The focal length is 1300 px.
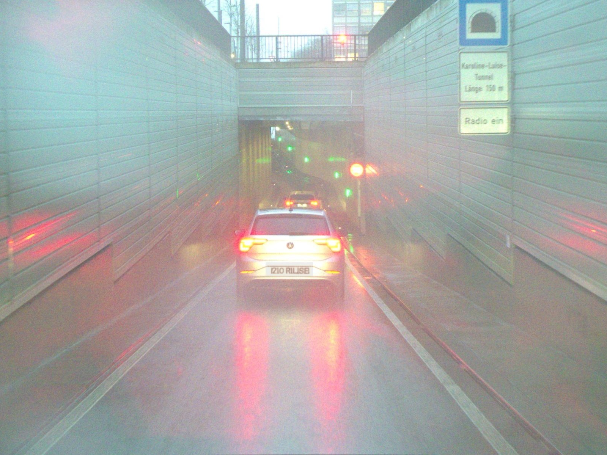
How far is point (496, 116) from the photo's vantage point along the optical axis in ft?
49.1

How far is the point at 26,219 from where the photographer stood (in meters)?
10.8

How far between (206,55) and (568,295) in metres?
18.3

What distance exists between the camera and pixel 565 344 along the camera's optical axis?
1300 cm

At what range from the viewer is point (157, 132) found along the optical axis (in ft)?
65.8

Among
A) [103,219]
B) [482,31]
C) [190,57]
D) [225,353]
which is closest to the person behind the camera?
[103,219]

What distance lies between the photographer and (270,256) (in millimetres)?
19256

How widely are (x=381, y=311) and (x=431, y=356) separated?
6.40 feet

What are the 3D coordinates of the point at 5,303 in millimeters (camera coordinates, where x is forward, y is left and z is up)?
(9860, 2258, -571)

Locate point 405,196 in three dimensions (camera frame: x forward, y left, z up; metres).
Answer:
(15.13, -1.19, 0.35)

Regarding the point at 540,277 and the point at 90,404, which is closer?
the point at 90,404

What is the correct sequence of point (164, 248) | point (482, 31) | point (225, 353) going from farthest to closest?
point (164, 248) > point (225, 353) > point (482, 31)

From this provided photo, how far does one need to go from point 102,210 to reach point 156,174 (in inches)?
192

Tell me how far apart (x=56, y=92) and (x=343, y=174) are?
416 cm

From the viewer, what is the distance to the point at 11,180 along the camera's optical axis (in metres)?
10.2

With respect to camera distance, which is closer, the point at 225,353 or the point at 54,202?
the point at 54,202

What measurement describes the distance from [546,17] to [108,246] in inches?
224

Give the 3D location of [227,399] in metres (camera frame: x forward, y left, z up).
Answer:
(18.95, 1.11, -2.49)

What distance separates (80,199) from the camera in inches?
524

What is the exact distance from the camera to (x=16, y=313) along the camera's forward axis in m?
10.4

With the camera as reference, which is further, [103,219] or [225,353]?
[225,353]

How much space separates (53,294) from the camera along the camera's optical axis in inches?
470

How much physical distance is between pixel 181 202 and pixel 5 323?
1380 centimetres
